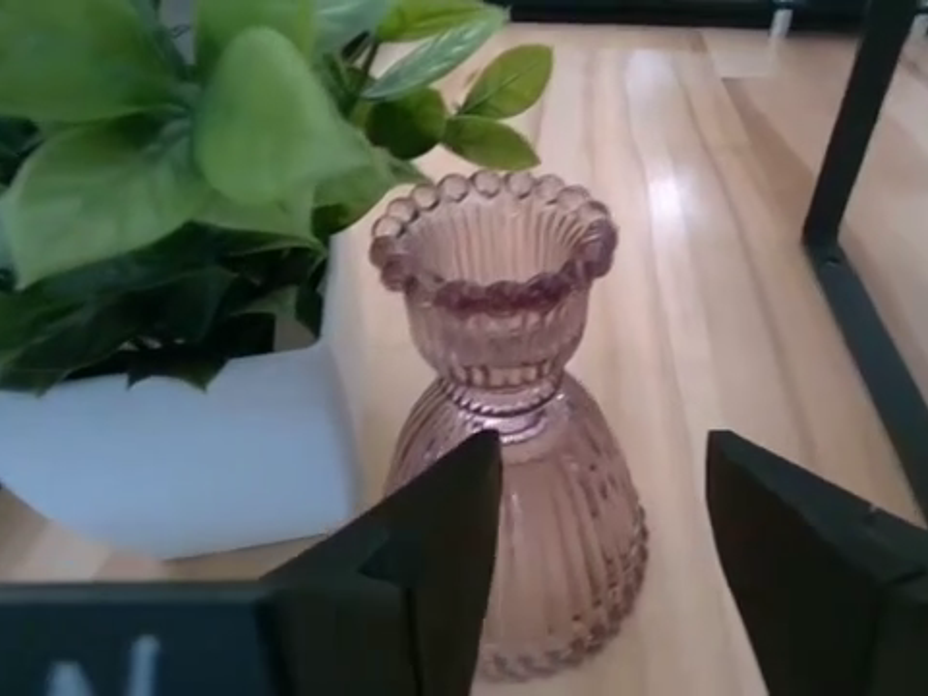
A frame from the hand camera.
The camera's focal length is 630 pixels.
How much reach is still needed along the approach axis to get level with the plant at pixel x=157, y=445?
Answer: Approximately 0.9 centimetres
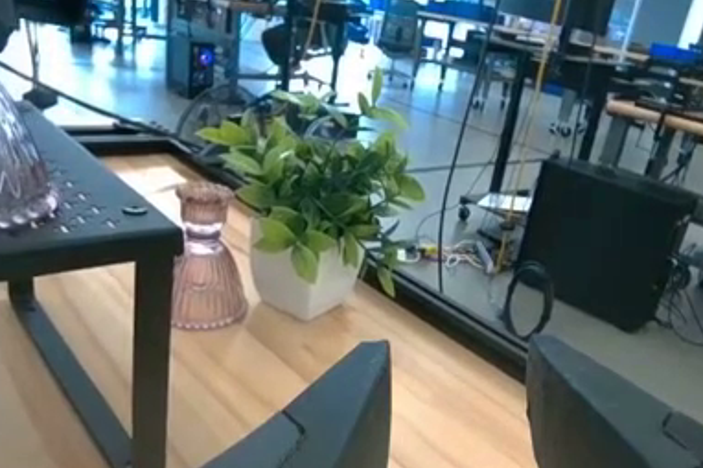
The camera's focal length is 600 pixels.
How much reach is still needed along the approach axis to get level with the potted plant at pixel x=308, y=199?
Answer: Approximately 29.8 centimetres
